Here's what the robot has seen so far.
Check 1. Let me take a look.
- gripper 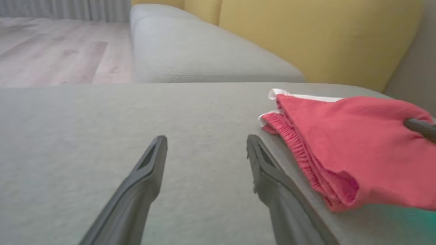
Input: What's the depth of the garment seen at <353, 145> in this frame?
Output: 19.1 centimeters
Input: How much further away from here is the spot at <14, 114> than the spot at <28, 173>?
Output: 6.5 centimeters
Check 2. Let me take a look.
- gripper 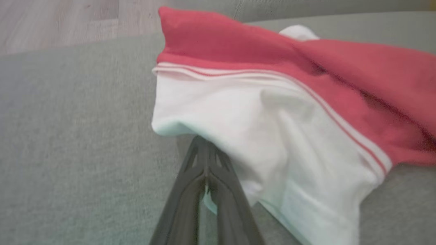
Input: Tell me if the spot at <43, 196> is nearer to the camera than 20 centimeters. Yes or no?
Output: yes
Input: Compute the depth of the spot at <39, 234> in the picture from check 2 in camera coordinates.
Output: 10.5 centimeters
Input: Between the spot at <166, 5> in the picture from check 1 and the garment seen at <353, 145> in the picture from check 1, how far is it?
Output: 269.0 centimeters
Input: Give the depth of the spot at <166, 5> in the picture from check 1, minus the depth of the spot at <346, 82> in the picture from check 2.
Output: 220.7 centimeters
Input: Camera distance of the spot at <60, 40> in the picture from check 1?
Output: 182.7 centimeters
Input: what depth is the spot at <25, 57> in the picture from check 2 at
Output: 19.5 centimeters
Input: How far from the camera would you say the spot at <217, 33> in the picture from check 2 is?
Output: 14.7 centimeters
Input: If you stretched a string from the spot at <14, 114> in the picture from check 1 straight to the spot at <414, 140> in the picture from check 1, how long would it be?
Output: 44.0 centimeters
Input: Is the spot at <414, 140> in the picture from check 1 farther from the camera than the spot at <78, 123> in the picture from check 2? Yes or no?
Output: yes
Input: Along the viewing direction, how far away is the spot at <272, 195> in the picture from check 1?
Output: 8.0 centimeters
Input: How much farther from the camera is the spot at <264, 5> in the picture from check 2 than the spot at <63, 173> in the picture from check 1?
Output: 23.3 centimeters
